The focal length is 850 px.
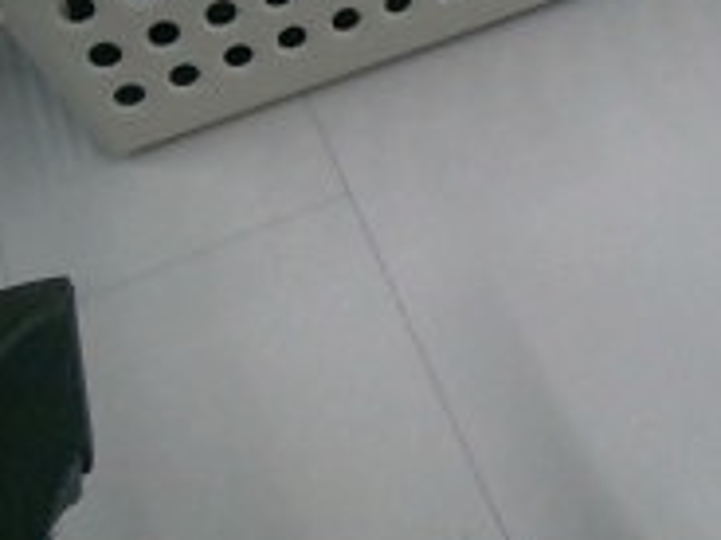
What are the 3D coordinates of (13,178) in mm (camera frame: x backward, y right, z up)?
(-249, -98, 26)

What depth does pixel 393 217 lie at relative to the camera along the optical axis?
0.22 meters

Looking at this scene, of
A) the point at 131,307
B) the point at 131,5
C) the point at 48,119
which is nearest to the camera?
the point at 131,5

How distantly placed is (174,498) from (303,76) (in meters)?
0.12

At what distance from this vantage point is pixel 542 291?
202mm

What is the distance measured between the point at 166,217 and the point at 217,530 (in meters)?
0.09

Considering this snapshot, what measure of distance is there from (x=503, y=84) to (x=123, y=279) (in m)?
0.12

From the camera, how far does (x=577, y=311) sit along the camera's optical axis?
7.79 inches

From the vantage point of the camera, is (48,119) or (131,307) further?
(48,119)

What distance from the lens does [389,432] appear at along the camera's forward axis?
0.627 ft

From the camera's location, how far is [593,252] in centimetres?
20.5

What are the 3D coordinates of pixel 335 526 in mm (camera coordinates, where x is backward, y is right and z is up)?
(-183, -5, -55)

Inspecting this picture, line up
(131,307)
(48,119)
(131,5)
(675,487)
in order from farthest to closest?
1. (48,119)
2. (131,307)
3. (131,5)
4. (675,487)

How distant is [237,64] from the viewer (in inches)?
8.92

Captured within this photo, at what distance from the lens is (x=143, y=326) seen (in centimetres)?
21.7

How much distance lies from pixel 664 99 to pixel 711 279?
0.06 metres

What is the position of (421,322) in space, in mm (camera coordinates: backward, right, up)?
(-204, 15, -13)

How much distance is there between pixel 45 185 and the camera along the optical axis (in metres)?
0.24

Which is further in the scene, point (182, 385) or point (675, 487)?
point (182, 385)

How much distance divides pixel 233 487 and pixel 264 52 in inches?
4.30

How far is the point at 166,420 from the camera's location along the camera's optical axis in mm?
203

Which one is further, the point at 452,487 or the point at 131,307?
the point at 131,307

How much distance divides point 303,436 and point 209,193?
76mm
